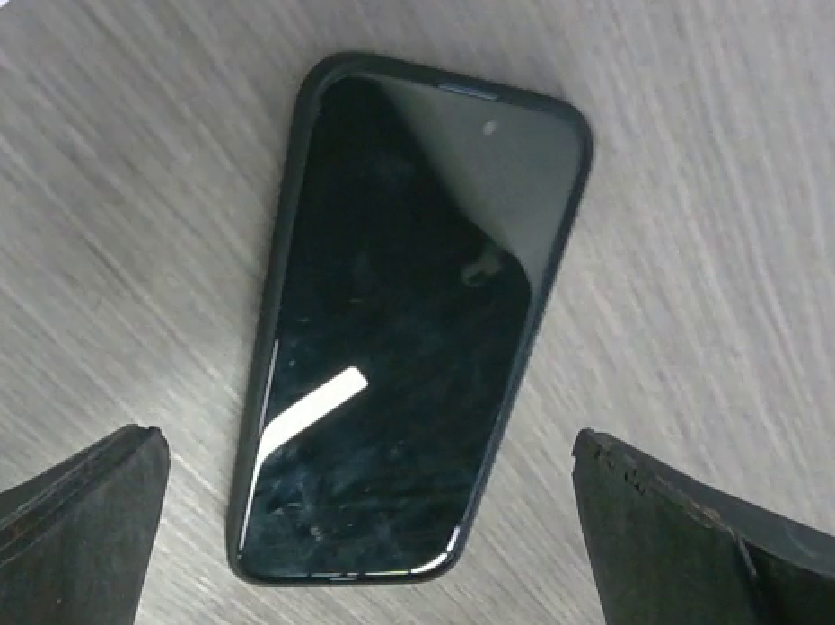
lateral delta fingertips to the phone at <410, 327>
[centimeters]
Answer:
Right: 1.1 cm
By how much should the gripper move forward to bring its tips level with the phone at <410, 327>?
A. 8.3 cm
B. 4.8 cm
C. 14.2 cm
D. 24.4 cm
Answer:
B.
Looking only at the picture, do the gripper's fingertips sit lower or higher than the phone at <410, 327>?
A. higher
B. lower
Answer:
B.
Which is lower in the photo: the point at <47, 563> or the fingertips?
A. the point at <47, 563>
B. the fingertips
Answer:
A.
